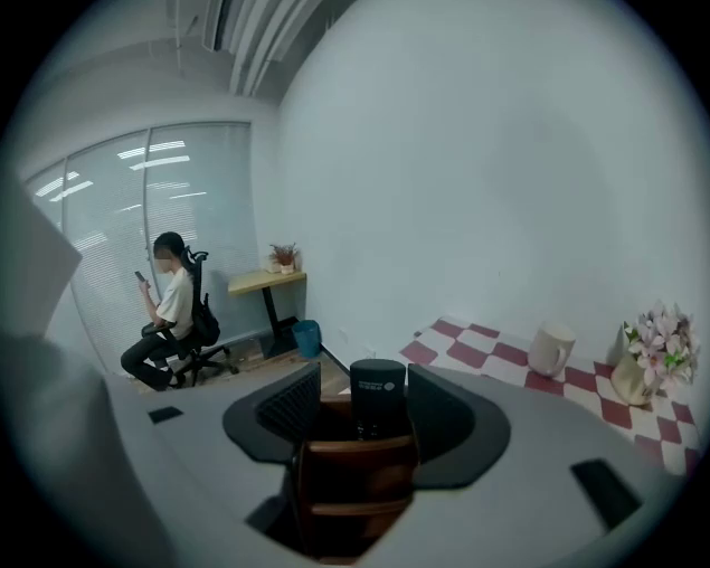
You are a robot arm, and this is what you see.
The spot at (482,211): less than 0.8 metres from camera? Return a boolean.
true
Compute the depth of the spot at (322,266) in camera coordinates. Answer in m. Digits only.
1.087
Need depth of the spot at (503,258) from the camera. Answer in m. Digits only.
0.326
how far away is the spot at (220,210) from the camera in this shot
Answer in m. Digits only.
1.340
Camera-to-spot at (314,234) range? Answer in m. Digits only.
1.060
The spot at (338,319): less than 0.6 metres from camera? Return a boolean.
false
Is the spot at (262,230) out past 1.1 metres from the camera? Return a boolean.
true
